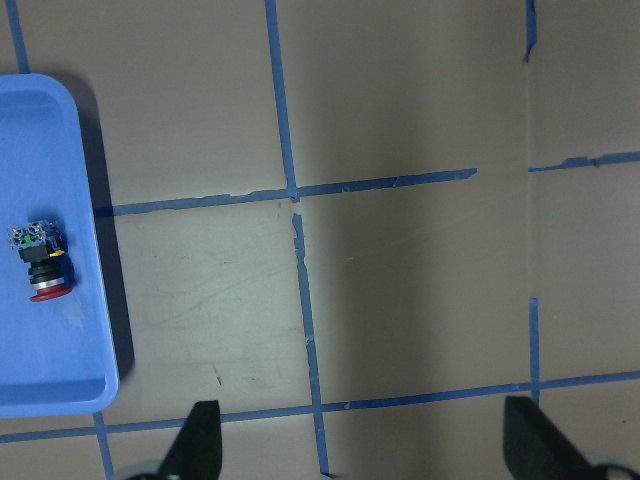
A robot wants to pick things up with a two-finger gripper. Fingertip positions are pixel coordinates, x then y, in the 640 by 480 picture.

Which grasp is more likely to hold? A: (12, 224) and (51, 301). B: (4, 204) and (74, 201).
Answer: A

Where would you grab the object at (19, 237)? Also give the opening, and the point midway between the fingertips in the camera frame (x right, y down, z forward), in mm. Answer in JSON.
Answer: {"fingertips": [[25, 263], [80, 250]], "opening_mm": 58, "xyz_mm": [-273, 18, 464]}

